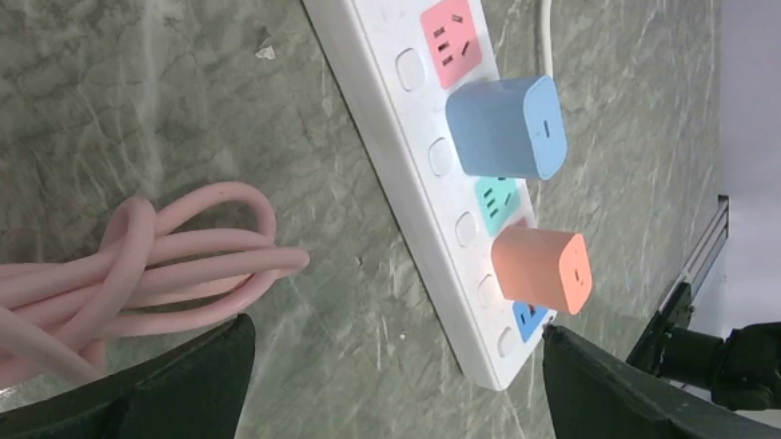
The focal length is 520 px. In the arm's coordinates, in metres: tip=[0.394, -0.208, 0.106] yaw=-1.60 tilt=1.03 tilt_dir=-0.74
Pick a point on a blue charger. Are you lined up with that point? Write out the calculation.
Blue charger: pixel (506, 122)
Where the gripper would land if lowered vertically: (256, 292)
Gap right in the image ≈ 0.091 m
Gap up in the image ≈ 0.068 m
Image right, in the arm's axes = (cos(yaw), sin(yaw)) = (cos(-1.60), sin(-1.60)) = (-0.029, -1.000)
Image up, in the arm's axes = (-sin(yaw), cos(yaw)) = (1.000, -0.029)
Move = gap right × image right + gap up × image up = 0.091 × (-0.029, -1.000) + 0.068 × (1.000, -0.029) = (0.065, -0.093) m
Goal = tip + move = (0.394, -0.208) + (0.065, -0.093) = (0.459, -0.301) m
Distance to move = √(0.065² + (-0.093)²) = 0.113 m
Lined up (within 0.02 m)? 0.113 ≥ 0.02, so no
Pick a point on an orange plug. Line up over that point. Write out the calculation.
Orange plug: pixel (542, 267)
Where the gripper would land if lowered vertically: (256, 292)
Gap right in the image ≈ 0.134 m
Gap up in the image ≈ 0.000 m
Image right, in the arm's axes = (cos(yaw), sin(yaw)) = (cos(-1.60), sin(-1.60)) = (-0.029, -1.000)
Image up, in the arm's axes = (-sin(yaw), cos(yaw)) = (1.000, -0.029)
Move = gap right × image right + gap up × image up = 0.134 × (-0.029, -1.000) + 0.000 × (1.000, -0.029) = (-0.004, -0.134) m
Goal = tip + move = (0.394, -0.208) + (-0.004, -0.134) = (0.390, -0.342) m
Distance to move = √((-0.004)² + (-0.134)²) = 0.134 m
Lined up already (within 0.02 m)? 0.134 ≥ 0.02, so no
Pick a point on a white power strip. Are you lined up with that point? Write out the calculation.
White power strip: pixel (382, 4)
Where the gripper would land if lowered vertically: (256, 292)
Gap right in the image ≈ 0.048 m
Gap up in the image ≈ 0.110 m
Image right, in the arm's axes = (cos(yaw), sin(yaw)) = (cos(-1.60), sin(-1.60)) = (-0.029, -1.000)
Image up, in the arm's axes = (-sin(yaw), cos(yaw)) = (1.000, -0.029)
Move = gap right × image right + gap up × image up = 0.048 × (-0.029, -1.000) + 0.110 × (1.000, -0.029) = (0.109, -0.051) m
Goal = tip + move = (0.394, -0.208) + (0.109, -0.051) = (0.503, -0.259) m
Distance to move = √(0.109² + (-0.051)²) = 0.120 m
Lined up (within 0.02 m)? 0.120 ≥ 0.02, so no
